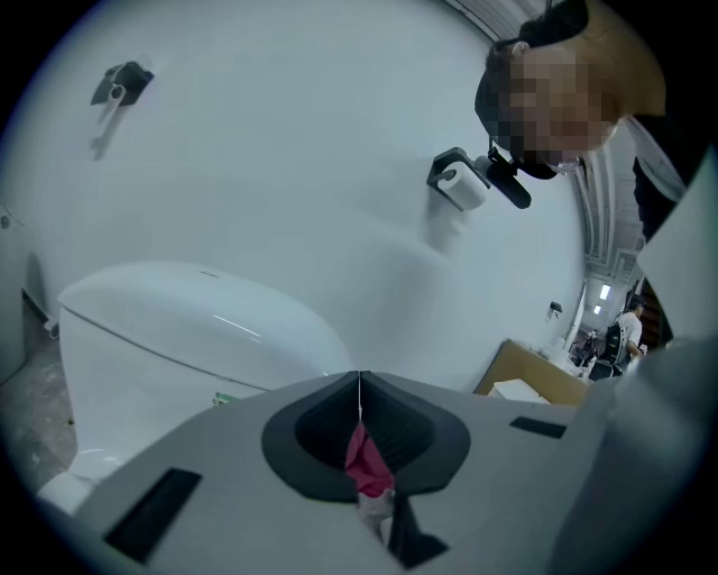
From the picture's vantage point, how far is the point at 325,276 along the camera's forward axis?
41.2 centimetres

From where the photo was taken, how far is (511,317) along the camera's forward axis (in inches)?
29.64

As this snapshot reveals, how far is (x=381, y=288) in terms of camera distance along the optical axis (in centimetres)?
46.4

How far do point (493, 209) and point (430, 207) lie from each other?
0.336m

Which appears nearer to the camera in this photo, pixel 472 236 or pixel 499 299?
pixel 472 236

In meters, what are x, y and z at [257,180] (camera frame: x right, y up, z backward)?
(-0.222, 0.242, -0.310)

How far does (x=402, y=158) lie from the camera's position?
1.274ft

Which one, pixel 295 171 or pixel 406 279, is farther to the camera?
pixel 406 279

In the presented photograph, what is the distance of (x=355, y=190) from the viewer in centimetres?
37.9

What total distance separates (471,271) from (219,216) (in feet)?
2.571

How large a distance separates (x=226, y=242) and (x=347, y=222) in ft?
0.943

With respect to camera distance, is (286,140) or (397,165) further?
(397,165)

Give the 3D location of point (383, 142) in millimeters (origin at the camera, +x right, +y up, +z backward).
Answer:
(69, 384, -362)

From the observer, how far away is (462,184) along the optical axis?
0.339m

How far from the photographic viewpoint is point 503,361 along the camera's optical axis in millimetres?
748

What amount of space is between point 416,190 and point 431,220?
0.098 m

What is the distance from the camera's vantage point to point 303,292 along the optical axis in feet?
1.329
